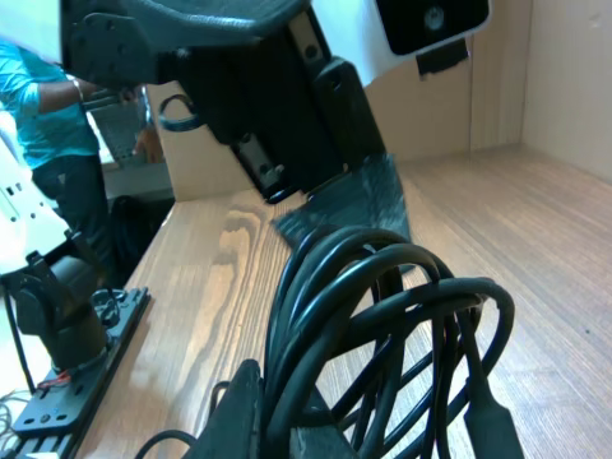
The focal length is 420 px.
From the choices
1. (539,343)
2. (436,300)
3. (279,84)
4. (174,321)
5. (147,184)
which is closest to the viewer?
(436,300)

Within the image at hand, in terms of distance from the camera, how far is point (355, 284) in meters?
0.09

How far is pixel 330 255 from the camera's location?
3.96 inches

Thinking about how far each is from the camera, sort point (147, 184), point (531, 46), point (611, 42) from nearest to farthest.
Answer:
point (611, 42) → point (531, 46) → point (147, 184)

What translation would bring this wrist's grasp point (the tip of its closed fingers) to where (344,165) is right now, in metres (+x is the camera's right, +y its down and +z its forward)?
(0.025, -0.066, 0.106)

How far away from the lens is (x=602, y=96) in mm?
681

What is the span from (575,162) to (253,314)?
637 millimetres

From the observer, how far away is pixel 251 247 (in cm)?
69.2

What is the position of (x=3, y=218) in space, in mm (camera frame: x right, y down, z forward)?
(-276, -10, 355)

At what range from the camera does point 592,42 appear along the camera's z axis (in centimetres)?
68.2

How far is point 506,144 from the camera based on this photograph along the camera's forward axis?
91.9 centimetres

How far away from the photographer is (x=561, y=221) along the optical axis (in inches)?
24.24

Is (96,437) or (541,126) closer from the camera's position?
(96,437)

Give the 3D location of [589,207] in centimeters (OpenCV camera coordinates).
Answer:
(41.7, -3.3, 63.7)

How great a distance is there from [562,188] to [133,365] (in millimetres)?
704

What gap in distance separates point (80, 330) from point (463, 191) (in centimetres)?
63.7

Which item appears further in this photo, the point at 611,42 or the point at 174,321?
the point at 611,42

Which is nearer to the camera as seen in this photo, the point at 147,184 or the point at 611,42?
the point at 611,42

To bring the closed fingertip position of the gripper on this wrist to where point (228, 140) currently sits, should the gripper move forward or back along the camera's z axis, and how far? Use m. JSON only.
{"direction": "forward", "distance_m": 0.085}

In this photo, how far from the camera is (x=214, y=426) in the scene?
0.204 feet

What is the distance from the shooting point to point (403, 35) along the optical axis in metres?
0.18

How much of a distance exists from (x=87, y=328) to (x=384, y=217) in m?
0.40

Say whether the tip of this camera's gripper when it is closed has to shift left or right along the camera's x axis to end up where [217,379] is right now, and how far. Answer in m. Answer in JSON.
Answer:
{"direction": "left", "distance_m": 0.088}

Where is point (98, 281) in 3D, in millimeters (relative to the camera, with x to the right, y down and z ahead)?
(-227, 57, 436)

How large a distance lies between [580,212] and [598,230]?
59 mm

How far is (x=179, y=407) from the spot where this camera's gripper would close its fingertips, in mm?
367
